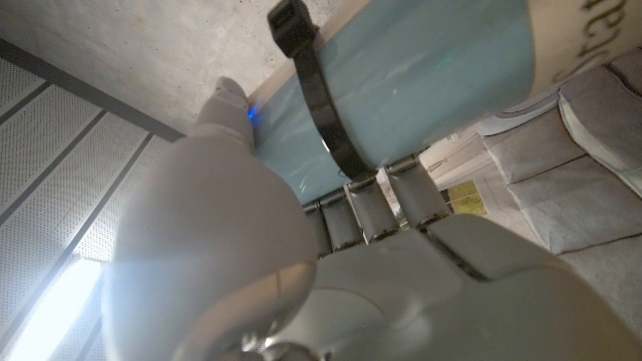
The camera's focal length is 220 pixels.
(1) whether the point at (196, 34) is farther from the viewer than the point at (108, 123)
(yes/no)
Solution: no
(2) The point at (77, 194) farther than the point at (537, 169) by in cm?
Solution: 37.5
(3) Camera distance of the point at (518, 179) in cm?
Solution: 54.8
(4) How far away does the point at (62, 95) sit from the point where this was shot in cm?
Solution: 97.4
(5) Find the depth of the point at (70, 48). Use cm.
Solution: 93.3
